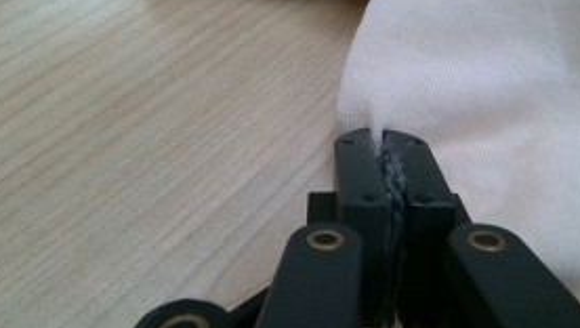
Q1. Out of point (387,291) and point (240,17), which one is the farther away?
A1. Point (240,17).

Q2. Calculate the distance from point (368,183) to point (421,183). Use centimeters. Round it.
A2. 1 centimetre.

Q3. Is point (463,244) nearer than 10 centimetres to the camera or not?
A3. Yep.

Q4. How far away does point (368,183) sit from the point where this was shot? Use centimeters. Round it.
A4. 8 centimetres.

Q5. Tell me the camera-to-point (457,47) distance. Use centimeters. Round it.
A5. 10 centimetres.

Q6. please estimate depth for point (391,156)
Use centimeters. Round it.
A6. 9 centimetres.

